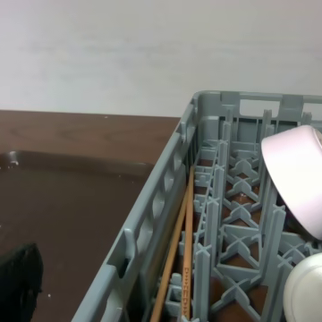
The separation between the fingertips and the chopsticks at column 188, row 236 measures 22 centimeters.
